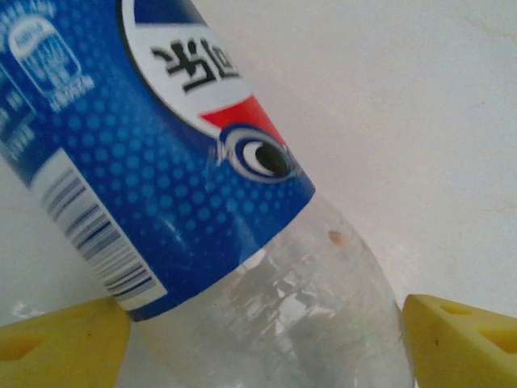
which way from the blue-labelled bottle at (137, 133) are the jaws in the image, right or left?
right
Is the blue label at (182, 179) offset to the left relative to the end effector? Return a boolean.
true
